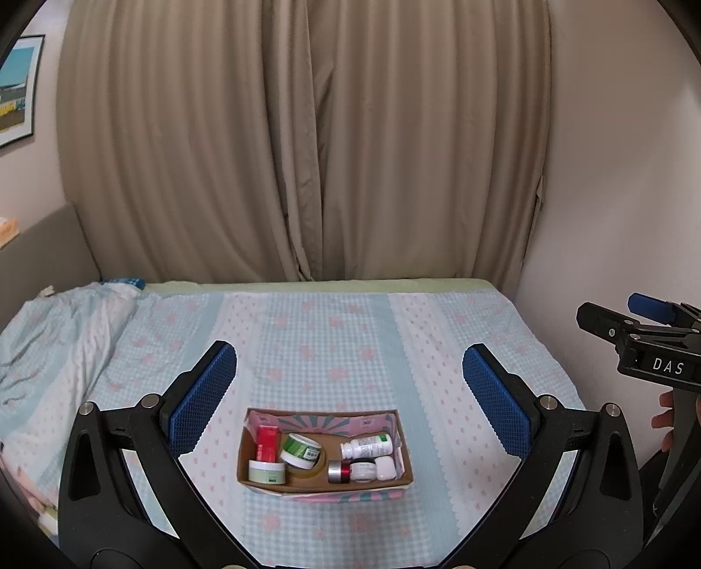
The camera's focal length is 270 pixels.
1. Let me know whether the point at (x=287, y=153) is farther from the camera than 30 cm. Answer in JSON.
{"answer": true}
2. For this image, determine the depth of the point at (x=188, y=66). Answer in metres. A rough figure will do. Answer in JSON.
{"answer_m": 0.60}
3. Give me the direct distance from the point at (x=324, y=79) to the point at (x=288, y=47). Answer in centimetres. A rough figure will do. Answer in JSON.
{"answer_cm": 17}
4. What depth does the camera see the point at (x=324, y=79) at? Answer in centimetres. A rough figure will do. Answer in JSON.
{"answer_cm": 72}
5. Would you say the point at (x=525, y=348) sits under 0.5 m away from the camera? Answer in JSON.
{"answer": false}
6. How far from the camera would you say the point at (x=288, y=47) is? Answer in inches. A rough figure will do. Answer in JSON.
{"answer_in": 24}
